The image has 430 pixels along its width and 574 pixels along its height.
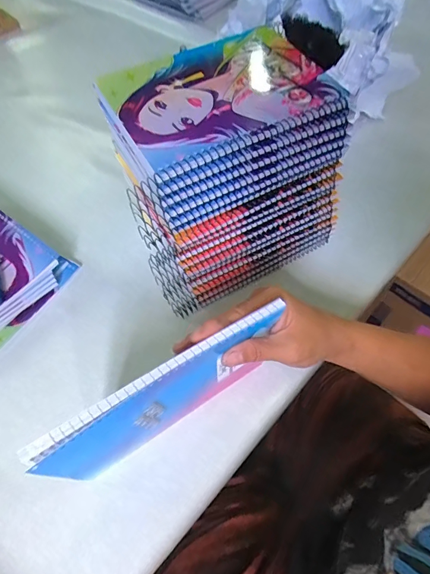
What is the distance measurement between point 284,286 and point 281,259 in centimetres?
3.3

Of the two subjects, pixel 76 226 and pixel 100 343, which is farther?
pixel 76 226

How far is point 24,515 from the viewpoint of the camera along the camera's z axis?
0.334 meters

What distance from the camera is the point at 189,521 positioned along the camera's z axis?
1.097ft

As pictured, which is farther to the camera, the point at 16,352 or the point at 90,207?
the point at 90,207

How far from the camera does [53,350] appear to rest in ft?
1.354

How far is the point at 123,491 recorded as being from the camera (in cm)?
34.0

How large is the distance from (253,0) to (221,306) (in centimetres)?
52.7

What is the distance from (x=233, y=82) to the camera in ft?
1.165

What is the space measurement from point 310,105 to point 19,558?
0.460 m

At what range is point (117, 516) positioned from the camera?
33.1 centimetres

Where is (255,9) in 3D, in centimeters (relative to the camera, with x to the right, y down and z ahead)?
(6.5, -45.1, 61.4)

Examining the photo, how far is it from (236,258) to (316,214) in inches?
4.12

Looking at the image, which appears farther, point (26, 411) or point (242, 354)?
point (26, 411)

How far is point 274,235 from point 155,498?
283mm

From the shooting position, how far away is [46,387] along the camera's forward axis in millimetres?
392

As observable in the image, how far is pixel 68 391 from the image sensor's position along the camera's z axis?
39.0cm

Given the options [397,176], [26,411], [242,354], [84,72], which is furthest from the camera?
[84,72]

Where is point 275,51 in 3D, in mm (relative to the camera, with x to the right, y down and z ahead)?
(60, -236, 379)

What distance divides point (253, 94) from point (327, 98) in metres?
0.066

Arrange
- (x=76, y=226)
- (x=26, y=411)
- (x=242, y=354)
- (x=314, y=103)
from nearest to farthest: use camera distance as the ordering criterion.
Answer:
1. (x=242, y=354)
2. (x=314, y=103)
3. (x=26, y=411)
4. (x=76, y=226)

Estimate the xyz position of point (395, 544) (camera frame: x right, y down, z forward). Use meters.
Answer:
(0.115, 0.164, 0.241)

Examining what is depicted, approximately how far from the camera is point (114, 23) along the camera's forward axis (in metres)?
0.781
